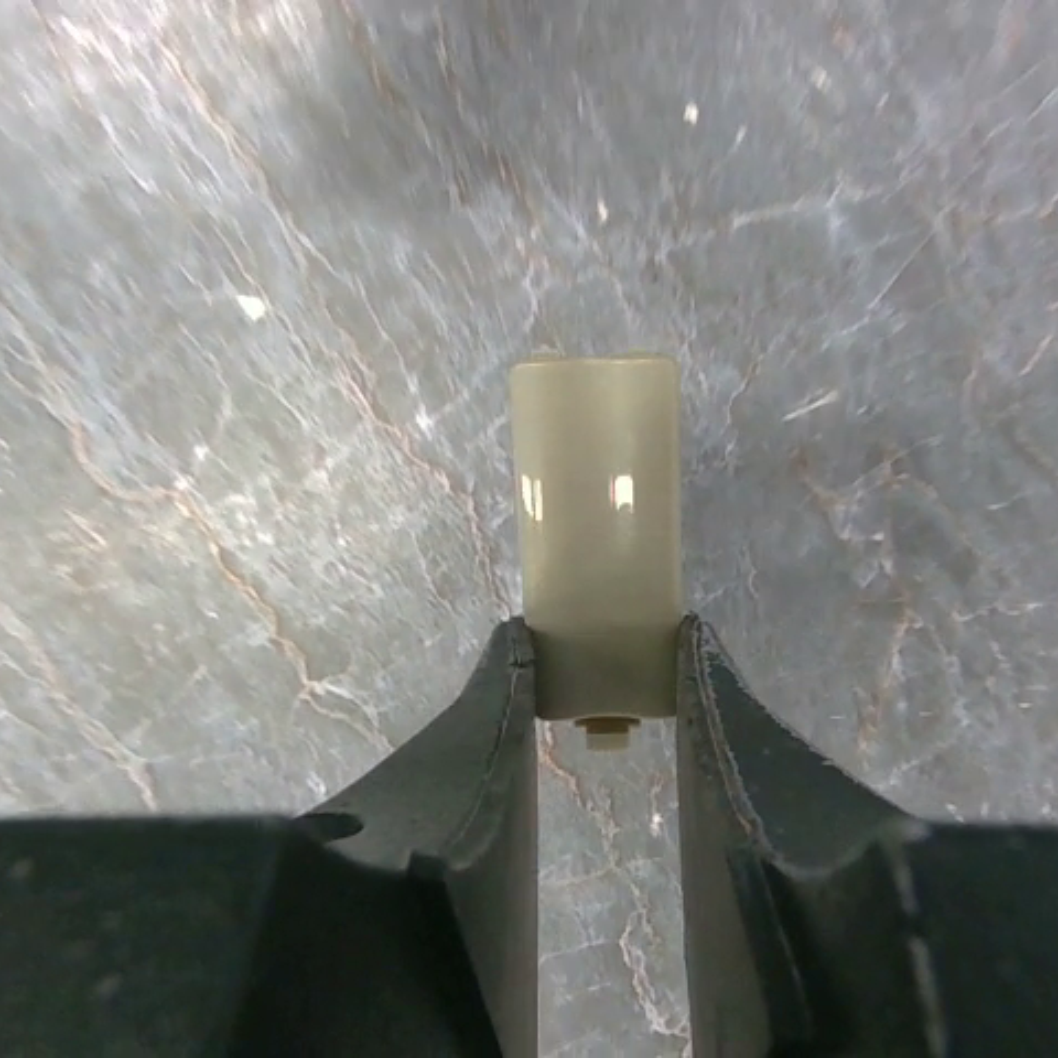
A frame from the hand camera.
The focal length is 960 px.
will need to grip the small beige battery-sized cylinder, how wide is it Around 2.3 cm, I'd say.
